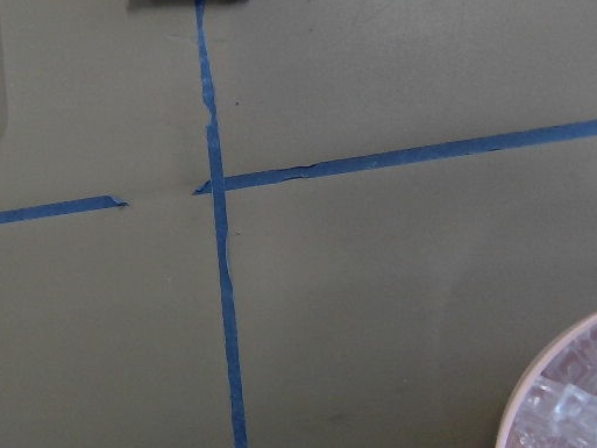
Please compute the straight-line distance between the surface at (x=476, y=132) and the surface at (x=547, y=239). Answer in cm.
Around 8.2 centimeters
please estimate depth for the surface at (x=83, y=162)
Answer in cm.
Around 41.6 centimeters
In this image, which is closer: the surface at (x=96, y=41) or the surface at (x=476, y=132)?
The surface at (x=476, y=132)
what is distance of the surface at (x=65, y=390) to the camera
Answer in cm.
Around 40.5 centimeters
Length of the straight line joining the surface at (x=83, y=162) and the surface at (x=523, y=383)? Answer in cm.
Around 34.1 centimeters
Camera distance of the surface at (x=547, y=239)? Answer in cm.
Around 34.9 centimeters
